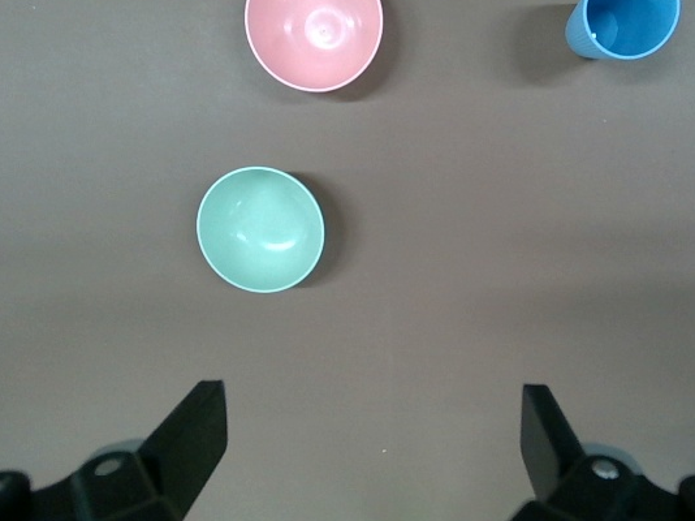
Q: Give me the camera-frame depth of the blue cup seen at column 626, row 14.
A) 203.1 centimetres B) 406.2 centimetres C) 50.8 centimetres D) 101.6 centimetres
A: C) 50.8 centimetres
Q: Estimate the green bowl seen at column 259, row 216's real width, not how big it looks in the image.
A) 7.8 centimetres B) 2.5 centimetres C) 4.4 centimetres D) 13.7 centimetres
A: D) 13.7 centimetres
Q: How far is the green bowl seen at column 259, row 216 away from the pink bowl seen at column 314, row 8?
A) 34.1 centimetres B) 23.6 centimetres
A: B) 23.6 centimetres
